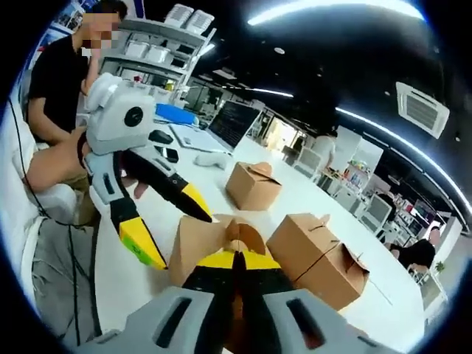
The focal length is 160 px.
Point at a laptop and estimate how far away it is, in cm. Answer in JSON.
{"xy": [234, 118], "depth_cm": 77.1}
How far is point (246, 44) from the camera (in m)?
2.514
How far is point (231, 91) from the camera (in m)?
5.232
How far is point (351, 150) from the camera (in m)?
3.838
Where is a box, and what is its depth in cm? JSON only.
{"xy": [253, 189], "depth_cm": 34.1}
